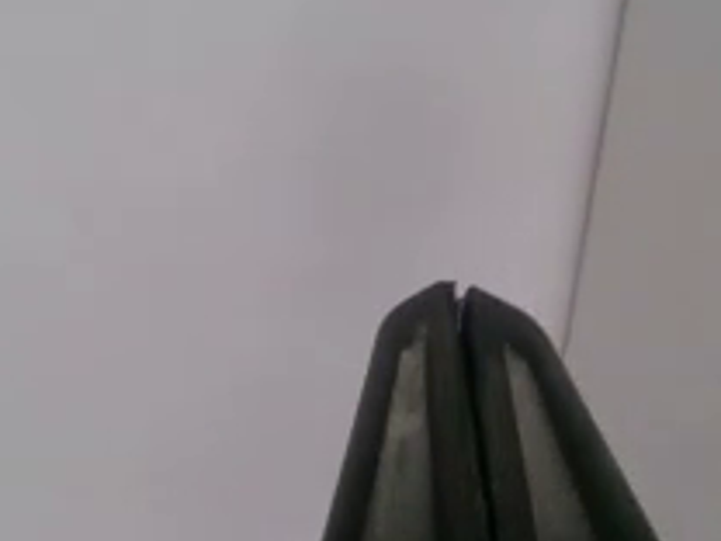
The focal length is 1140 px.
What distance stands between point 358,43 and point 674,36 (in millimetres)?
158

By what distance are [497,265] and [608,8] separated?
16.4cm

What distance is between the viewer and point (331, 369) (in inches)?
28.11

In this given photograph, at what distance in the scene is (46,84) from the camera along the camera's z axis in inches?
22.98

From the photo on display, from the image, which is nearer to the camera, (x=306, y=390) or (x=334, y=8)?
(x=334, y=8)

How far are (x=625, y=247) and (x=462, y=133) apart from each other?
0.350 feet

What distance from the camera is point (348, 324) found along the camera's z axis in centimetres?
69.1

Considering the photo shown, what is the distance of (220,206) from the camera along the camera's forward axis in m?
0.63

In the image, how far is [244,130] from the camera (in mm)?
604

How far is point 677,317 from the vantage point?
1.632 ft

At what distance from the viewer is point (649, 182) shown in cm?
53.2

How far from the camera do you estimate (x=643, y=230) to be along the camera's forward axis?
546mm

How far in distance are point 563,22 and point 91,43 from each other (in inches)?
9.13

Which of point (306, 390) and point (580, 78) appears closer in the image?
point (580, 78)

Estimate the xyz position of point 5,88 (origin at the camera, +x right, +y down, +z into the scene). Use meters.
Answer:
(-0.179, -0.090, 0.582)

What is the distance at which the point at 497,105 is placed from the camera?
0.60 meters

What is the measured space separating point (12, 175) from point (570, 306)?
330mm

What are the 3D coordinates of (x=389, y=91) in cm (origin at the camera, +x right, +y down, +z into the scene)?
(1.5, -9.0, 59.3)

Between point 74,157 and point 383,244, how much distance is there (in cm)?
17.6

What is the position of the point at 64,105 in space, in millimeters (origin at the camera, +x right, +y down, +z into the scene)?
(-151, -83, 591)
